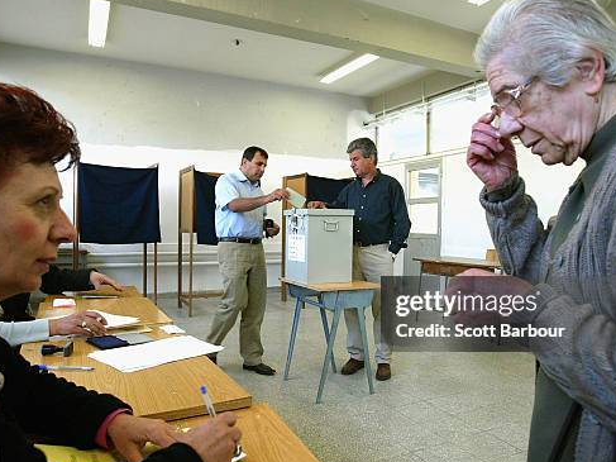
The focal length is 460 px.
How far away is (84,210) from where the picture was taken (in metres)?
4.89

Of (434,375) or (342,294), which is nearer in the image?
(342,294)

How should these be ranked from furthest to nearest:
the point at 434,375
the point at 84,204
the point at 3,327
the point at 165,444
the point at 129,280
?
the point at 129,280 → the point at 84,204 → the point at 434,375 → the point at 3,327 → the point at 165,444

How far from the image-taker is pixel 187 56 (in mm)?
5703

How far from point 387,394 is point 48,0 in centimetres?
451

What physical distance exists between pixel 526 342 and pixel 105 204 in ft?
16.5

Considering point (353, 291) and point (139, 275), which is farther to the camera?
point (139, 275)

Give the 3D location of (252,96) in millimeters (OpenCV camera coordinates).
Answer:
(-786, -1896, 6529)

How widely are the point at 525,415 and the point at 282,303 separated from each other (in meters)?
3.64

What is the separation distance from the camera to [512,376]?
3084mm

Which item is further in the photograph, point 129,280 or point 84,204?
point 129,280

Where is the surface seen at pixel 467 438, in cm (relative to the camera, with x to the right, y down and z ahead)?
(75, 98, 217)

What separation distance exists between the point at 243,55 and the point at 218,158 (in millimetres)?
1413

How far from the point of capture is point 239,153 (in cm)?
642

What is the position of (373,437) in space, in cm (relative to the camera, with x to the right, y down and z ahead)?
(31, 98, 218)

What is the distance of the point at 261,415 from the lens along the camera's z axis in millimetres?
941

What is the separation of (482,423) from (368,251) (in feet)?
4.39

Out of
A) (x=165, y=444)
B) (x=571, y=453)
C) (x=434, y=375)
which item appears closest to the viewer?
(x=571, y=453)

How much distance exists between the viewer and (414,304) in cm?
74

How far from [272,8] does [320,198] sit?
8.96 feet

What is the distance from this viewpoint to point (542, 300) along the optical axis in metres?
0.60

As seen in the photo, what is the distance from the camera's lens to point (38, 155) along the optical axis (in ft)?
1.86

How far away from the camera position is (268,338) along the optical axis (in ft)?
13.2
